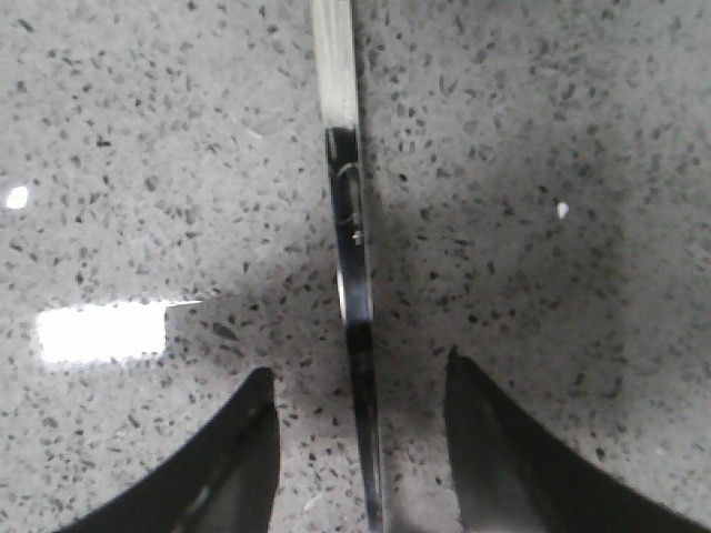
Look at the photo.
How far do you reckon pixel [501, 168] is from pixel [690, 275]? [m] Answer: 0.053 metres
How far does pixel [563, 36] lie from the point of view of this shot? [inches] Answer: 4.9 inches
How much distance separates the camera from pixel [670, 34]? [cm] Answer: 12.4 centimetres
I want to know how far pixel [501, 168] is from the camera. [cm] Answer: 12.9 centimetres
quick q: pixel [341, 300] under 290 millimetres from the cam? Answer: Yep
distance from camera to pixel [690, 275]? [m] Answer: 0.133 metres
